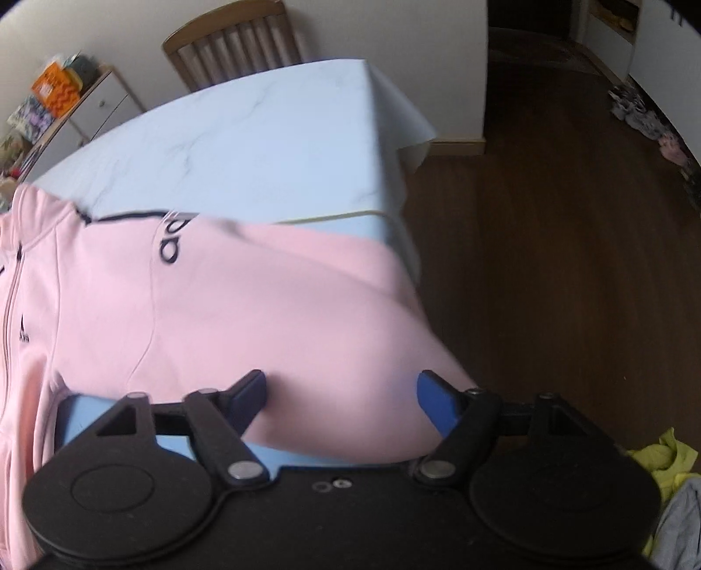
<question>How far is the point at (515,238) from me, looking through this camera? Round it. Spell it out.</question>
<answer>one hundred two centimetres</answer>
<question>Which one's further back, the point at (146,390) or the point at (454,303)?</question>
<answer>the point at (454,303)</answer>
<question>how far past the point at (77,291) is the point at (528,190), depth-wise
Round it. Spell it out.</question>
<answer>eighty-six centimetres</answer>
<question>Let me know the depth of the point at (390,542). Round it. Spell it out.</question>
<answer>four centimetres</answer>
